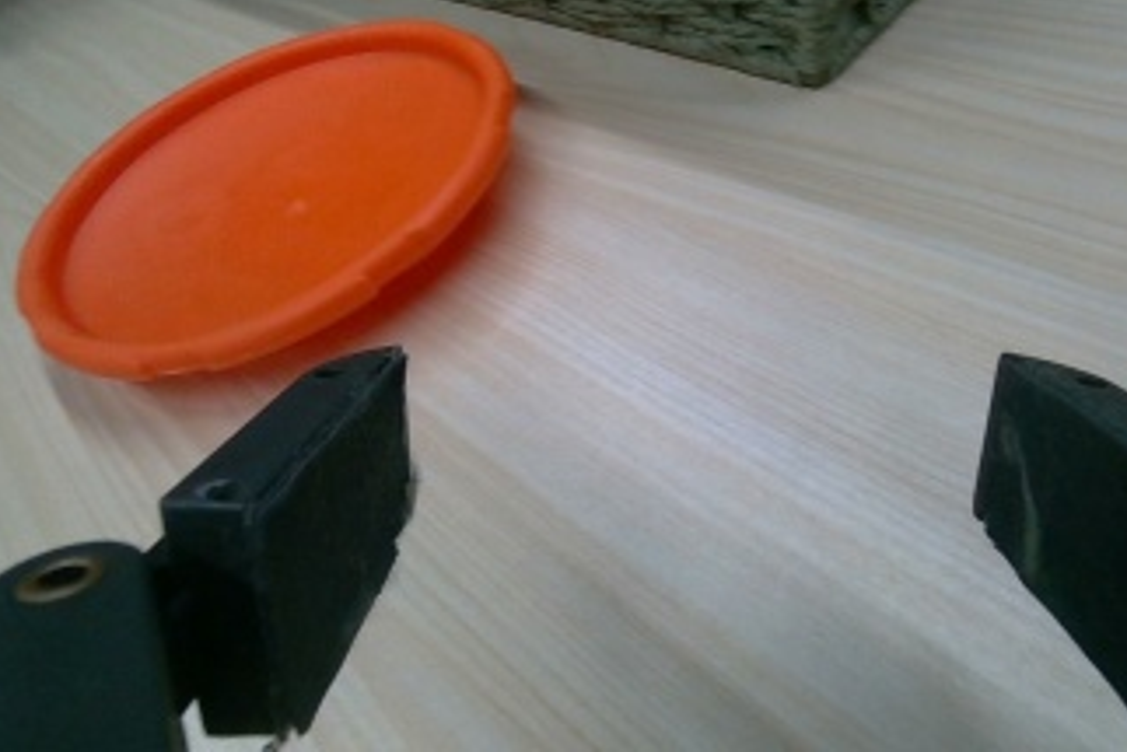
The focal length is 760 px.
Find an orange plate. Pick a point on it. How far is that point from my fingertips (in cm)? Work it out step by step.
Where the fingertips would meet: pixel (678, 376), depth ≈ 11.2 cm
Orange plate: pixel (295, 176), depth ≈ 24.0 cm
Ahead = object depth − fingertip depth = 24.0 − 11.2 = 12.8 cm
Right of the fingertips ≈ -11.1 cm
Down from the fingertips ≈ -5.6 cm
Distance = √(ahead² + right² + down²) = √(12.8² + (-11.1)² + (-5.6)²) = 17.8 cm
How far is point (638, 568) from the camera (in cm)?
13.9
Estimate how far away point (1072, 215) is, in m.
0.17
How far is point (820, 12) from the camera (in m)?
0.20
